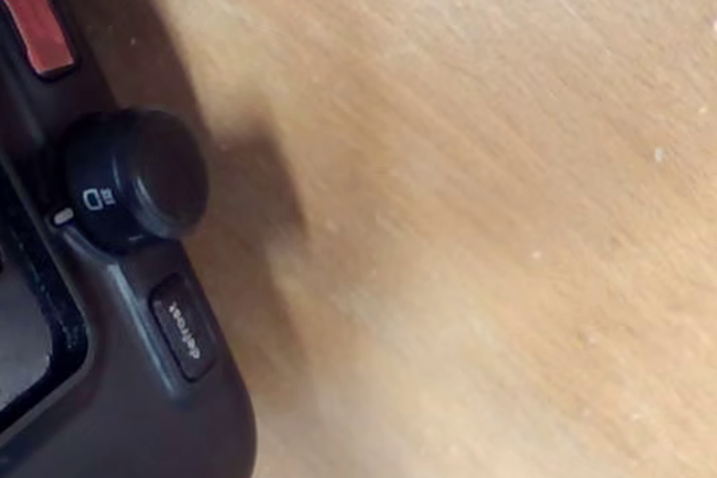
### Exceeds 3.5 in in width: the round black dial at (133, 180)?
Nope

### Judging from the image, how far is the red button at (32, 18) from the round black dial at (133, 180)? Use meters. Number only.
0.054

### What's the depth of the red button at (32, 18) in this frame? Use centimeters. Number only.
26.2

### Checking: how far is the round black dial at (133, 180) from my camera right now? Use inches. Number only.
9.9

